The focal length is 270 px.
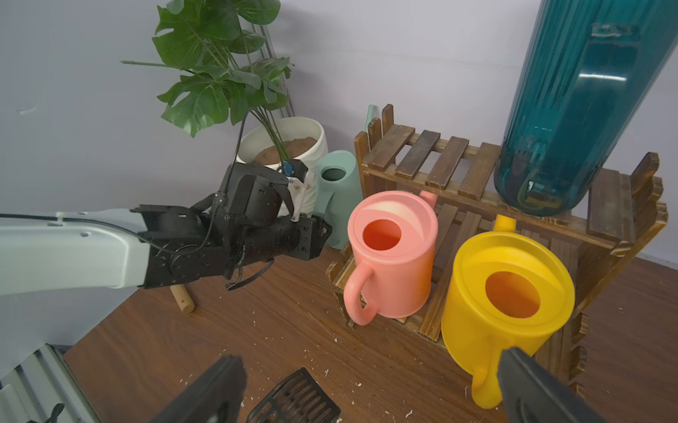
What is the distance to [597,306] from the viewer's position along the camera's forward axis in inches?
16.05

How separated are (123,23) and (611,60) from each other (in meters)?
0.682

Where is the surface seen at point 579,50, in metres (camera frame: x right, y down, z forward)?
(0.145, -0.091, 0.148)

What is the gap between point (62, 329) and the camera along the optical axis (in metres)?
0.586

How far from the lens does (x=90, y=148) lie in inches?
20.65

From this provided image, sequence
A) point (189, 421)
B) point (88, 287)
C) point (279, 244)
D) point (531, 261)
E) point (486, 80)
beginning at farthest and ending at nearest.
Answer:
point (486, 80) → point (279, 244) → point (88, 287) → point (531, 261) → point (189, 421)

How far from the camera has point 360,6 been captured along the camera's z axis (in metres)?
0.501

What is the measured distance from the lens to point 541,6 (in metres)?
0.172

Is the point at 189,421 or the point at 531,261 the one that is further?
the point at 531,261

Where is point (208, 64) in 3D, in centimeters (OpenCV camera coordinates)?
(-22.5, -24.1, 49.0)

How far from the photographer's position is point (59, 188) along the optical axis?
0.512m

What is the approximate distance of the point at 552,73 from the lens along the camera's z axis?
167 mm

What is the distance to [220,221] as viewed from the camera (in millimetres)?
335

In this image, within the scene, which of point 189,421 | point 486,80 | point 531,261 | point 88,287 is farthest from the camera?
point 486,80

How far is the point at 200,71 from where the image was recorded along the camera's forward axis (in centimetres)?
47.0

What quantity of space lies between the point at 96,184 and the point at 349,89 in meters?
0.544

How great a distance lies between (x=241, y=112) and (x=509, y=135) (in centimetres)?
40.5

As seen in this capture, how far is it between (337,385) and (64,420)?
1.503 feet

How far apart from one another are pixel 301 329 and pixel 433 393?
247 millimetres

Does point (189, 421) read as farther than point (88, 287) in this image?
No

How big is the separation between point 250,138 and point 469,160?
1.728ft

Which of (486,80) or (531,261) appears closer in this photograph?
(531,261)

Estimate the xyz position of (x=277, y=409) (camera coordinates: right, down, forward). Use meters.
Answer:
(-0.089, 0.272, 0.395)
